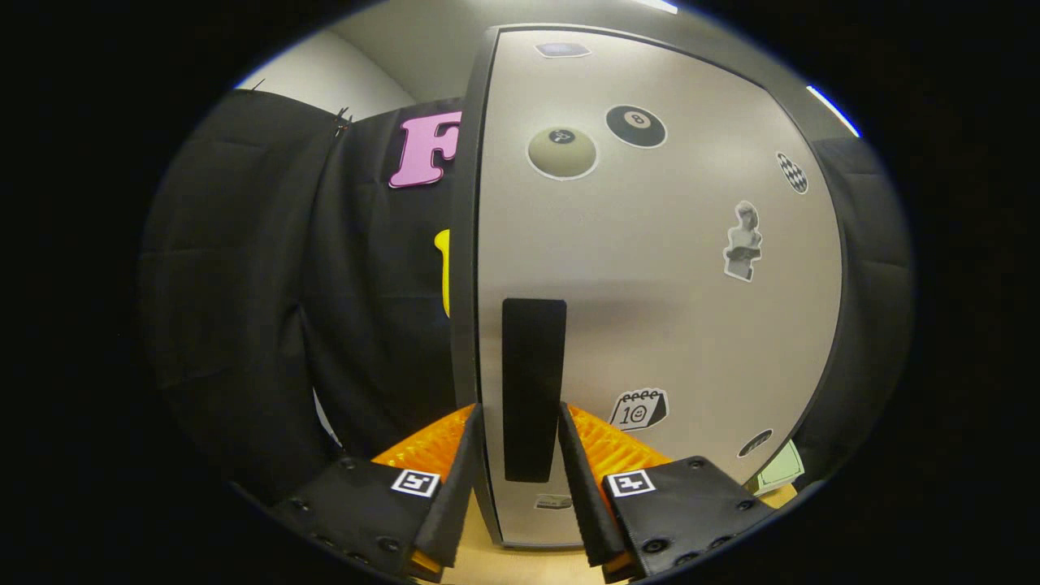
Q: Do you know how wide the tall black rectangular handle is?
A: From the image, the width of the tall black rectangular handle is estimated at 34 millimetres.
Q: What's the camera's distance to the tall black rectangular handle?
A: From the lens, the tall black rectangular handle is about 141 millimetres away.
